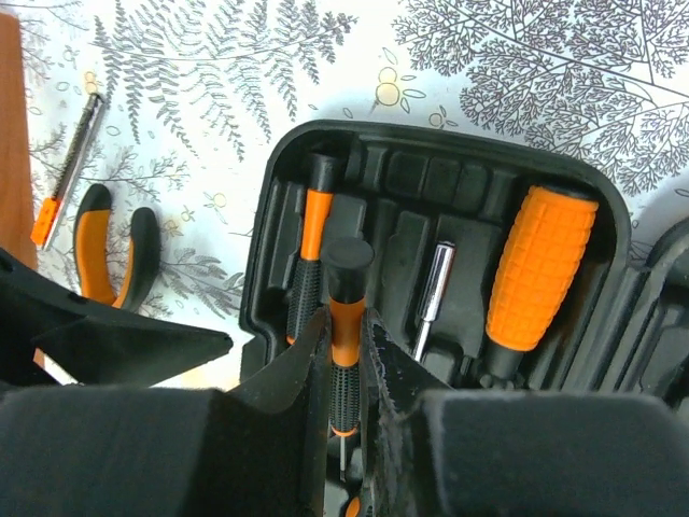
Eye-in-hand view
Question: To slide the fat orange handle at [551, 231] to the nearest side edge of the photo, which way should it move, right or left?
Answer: right

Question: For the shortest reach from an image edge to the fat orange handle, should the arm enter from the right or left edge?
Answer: right

